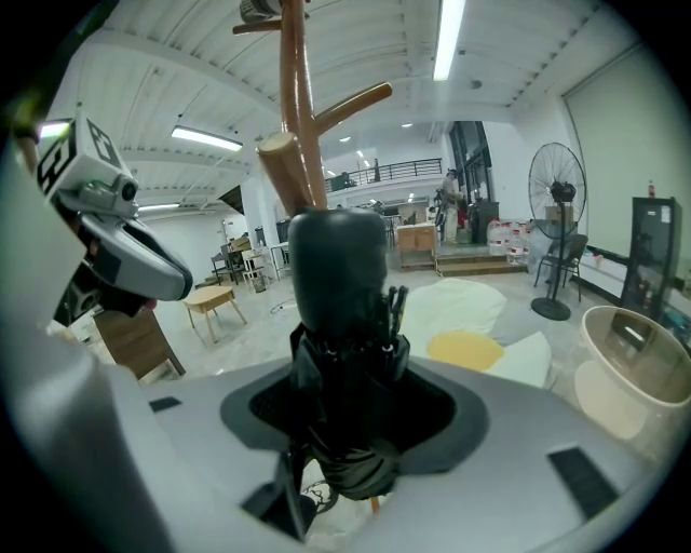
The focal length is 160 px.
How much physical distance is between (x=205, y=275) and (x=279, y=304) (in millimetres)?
4559

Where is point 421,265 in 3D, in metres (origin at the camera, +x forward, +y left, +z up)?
(2.611, -1.151, 0.142)

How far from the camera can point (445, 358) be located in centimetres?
65.2

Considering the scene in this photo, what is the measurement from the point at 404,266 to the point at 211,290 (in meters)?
2.90

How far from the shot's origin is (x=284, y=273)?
364.3cm

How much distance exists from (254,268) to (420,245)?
3213 mm

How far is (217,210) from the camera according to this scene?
443.1 cm

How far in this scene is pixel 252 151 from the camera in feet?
8.13

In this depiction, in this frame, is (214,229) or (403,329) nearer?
(403,329)

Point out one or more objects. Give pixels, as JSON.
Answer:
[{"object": "white bin", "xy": [632, 368]}, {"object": "black folded umbrella", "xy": [337, 293]}, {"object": "standing fan", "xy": [556, 217]}]

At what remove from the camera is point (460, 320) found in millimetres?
852

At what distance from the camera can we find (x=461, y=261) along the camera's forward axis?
230.6cm

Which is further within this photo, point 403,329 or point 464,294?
point 464,294

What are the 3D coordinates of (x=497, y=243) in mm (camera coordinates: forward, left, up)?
(2074, -2305, 482)

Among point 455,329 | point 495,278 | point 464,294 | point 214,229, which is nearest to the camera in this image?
point 455,329

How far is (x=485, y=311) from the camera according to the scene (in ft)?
2.66

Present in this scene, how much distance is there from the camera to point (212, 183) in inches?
120.15

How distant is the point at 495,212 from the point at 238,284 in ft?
19.70
